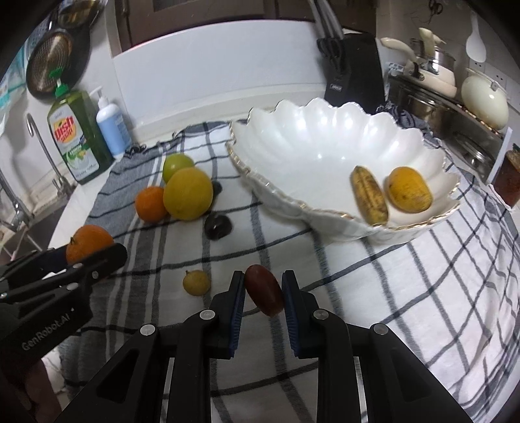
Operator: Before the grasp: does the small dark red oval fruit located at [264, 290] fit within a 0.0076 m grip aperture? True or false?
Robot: False.
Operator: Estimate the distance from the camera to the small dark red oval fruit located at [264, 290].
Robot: 0.11 m.
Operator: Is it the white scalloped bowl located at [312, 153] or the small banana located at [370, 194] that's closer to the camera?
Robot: The small banana.
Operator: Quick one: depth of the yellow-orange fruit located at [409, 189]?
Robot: 0.17 m.
